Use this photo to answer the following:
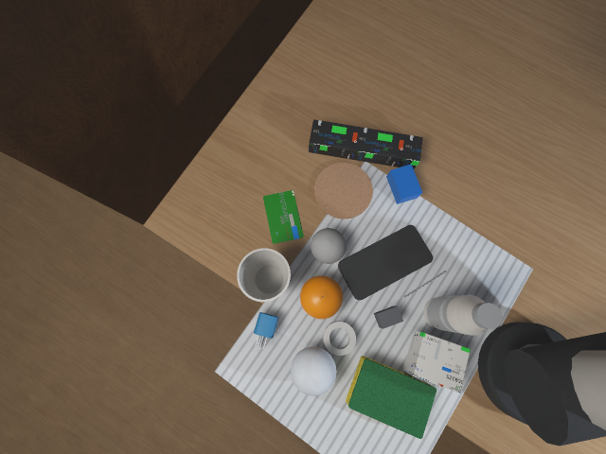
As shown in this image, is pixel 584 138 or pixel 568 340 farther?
pixel 584 138

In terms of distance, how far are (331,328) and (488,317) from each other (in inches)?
8.66

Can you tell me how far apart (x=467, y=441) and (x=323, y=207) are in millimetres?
1095

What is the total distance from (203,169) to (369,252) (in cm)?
32.0

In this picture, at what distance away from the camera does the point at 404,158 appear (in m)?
0.58

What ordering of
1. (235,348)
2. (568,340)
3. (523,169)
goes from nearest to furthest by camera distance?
(568,340), (235,348), (523,169)

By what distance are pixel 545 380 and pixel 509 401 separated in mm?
123

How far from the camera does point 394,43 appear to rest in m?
0.68

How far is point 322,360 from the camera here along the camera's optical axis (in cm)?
49.3

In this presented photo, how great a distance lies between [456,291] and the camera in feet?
1.88

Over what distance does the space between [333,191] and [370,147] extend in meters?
0.10

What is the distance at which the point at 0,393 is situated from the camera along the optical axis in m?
1.21

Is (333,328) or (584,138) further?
(584,138)

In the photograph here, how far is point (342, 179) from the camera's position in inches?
24.02

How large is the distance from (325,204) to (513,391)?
0.38 meters

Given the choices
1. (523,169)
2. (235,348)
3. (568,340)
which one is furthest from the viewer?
(523,169)

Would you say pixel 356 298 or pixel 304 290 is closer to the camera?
pixel 304 290

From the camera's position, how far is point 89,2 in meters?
0.42

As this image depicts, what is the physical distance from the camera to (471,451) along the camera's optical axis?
1185 millimetres

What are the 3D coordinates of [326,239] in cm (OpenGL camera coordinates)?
(3.5, -1.9, -53.4)

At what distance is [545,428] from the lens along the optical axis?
16.63 inches

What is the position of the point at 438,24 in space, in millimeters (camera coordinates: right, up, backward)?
(265, 396, -687)

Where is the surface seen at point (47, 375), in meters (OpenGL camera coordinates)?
(-0.889, -0.520, -1.228)
